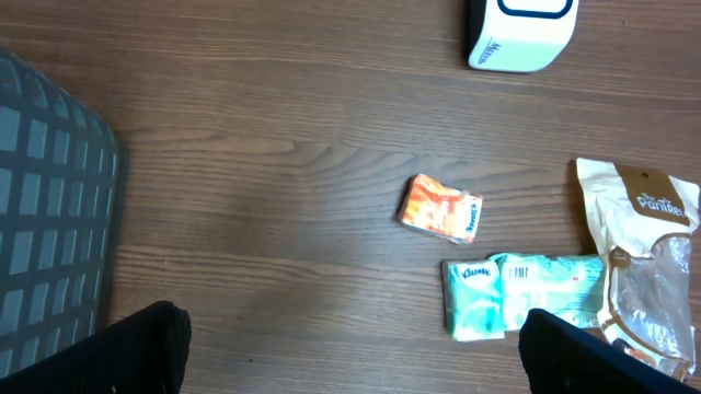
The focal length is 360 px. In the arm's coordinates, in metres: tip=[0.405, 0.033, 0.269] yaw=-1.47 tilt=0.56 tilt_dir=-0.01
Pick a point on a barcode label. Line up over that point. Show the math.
Barcode label: at (519, 271)
Where the gripper would land: (332, 258)
Gap right in the picture ≈ 0.187 m
Gap up in the picture ≈ -0.011 m
Picture right, in the arm's axes = (cos(yaw), sin(yaw)) = (cos(-1.47), sin(-1.47)) = (0.101, -0.995)
Picture up, in the arm's axes = (-sin(yaw), cos(yaw)) = (0.995, 0.101)
Move = gap right × picture right + gap up × picture up = 0.187 × (0.101, -0.995) + (-0.011) × (0.995, 0.101) = (0.008, -0.187) m
New position = tip + move = (0.405, 0.033) + (0.008, -0.187) = (0.413, -0.154) m
Distance to move = √(0.008² + (-0.187)²) = 0.187 m
Already lined up (within 0.02 m)? 0.187 ≥ 0.02, so no
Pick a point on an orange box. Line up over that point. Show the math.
Orange box: at (441, 208)
Where the gripper would land: (332, 258)
Gap right in the picture ≈ 0.106 m
Gap up in the picture ≈ 0.051 m
Picture right, in the arm's axes = (cos(yaw), sin(yaw)) = (cos(-1.47), sin(-1.47)) = (0.101, -0.995)
Picture up, in the arm's axes = (-sin(yaw), cos(yaw)) = (0.995, 0.101)
Move = gap right × picture right + gap up × picture up = 0.106 × (0.101, -0.995) + 0.051 × (0.995, 0.101) = (0.061, -0.100) m
New position = tip + move = (0.405, 0.033) + (0.061, -0.100) = (0.466, -0.067) m
Distance to move = √(0.061² + (-0.100)²) = 0.117 m
Already lined up (within 0.02 m)? 0.117 ≥ 0.02, so no
